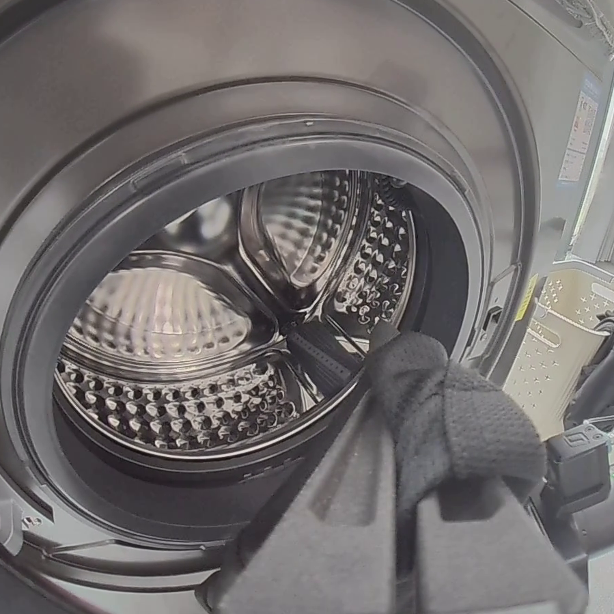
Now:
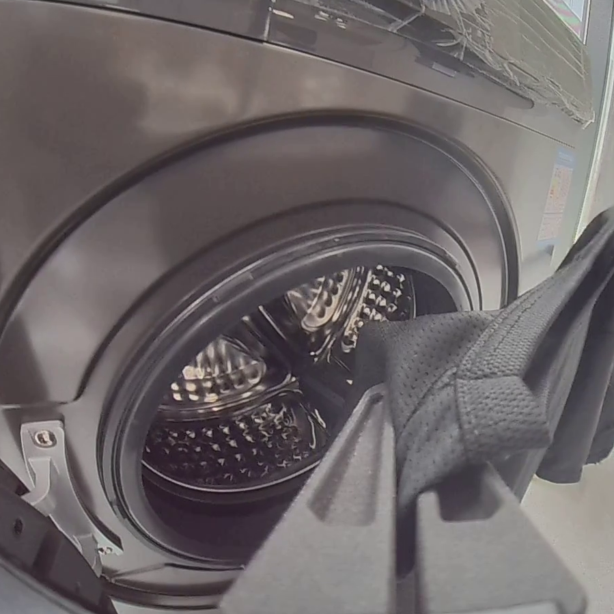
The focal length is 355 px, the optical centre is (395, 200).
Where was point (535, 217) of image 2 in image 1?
[556, 151]
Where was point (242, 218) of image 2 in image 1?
[180, 72]
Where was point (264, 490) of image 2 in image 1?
[237, 458]
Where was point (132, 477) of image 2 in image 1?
[47, 430]
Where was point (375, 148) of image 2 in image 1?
[369, 10]
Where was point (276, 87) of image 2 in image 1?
out of view
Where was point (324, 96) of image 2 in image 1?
out of view
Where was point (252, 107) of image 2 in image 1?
out of view
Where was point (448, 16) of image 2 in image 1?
out of view
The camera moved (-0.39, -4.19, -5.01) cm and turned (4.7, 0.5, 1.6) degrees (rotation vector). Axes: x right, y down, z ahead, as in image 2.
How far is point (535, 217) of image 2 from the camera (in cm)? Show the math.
Match in image 1: (556, 151)
Lens distortion: too large to triangulate
Estimated depth ≈ 35.1 cm
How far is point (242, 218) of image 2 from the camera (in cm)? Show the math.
Match in image 1: (180, 72)
Lens distortion: too large to triangulate
Estimated depth ≈ 16.1 cm
